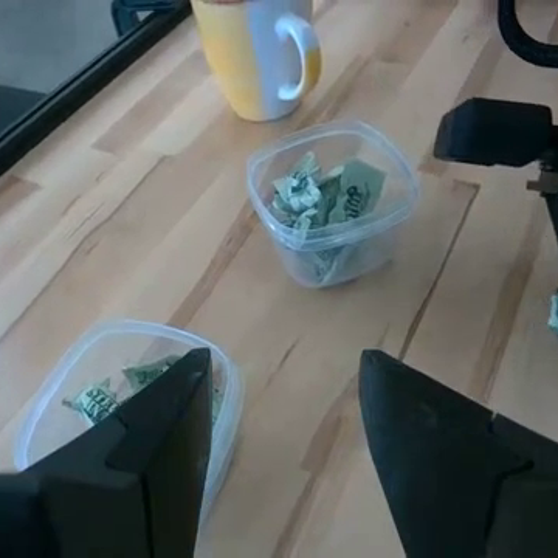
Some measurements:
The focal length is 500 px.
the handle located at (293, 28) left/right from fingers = Right: 2 centimetres.
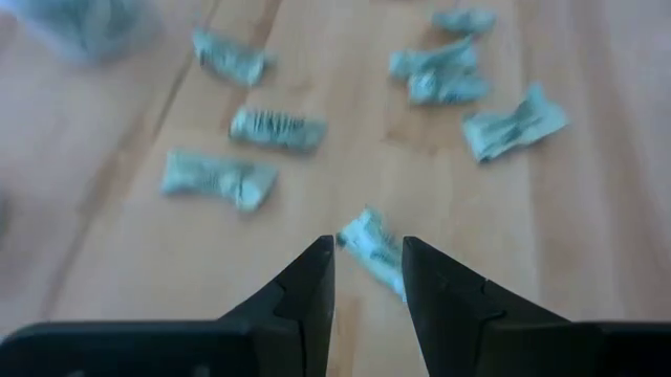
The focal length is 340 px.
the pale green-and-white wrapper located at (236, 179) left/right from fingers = Left: 6 centimetres.
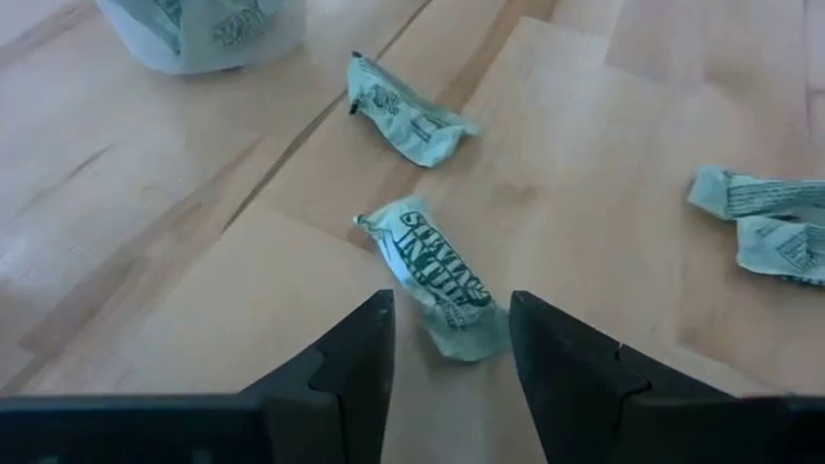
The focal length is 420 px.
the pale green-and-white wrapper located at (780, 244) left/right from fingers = Right: 10 centimetres.
